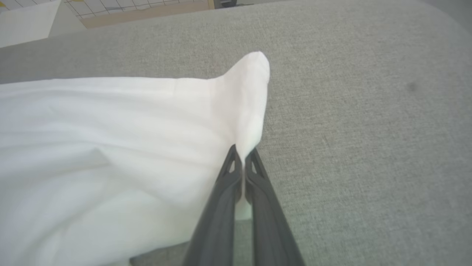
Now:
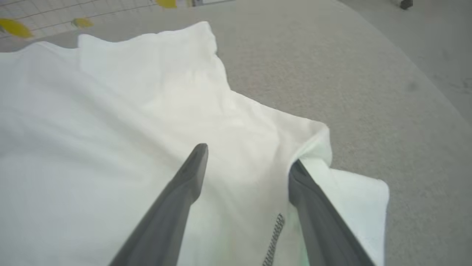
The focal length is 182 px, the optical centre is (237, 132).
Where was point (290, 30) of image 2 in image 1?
[405, 117]
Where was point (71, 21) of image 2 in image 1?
out of view
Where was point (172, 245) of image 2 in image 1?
on the gripper
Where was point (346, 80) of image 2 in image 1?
out of view
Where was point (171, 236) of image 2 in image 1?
on the gripper
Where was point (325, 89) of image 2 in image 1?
out of view
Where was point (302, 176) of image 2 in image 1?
on the gripper
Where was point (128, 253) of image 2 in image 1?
on the gripper
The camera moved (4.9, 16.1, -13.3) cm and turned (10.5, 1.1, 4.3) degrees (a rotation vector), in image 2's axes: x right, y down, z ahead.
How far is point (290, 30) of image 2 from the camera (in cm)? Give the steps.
Match in image 1: (405, 117)
Lens distortion: small
With the camera's turn undone = (405, 117) rotated by (-10.5, -1.1, -4.3) degrees = (398, 138)
Disparity in x = 398 - 290 = 108 px
Pixels from centre = 398 - 237 = 161 px
Depth = (focal length * move right - pixels from centre * move ahead) / disparity = (182 * 4.9 - 161 * (-13.3)) / 108 = (891.8 - (-2141.3)) / 108 = 3033.1 / 108 = 28.1 cm
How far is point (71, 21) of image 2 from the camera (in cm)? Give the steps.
Match in image 1: out of view, so can't triangulate
Estimated depth ~ 67.5 cm
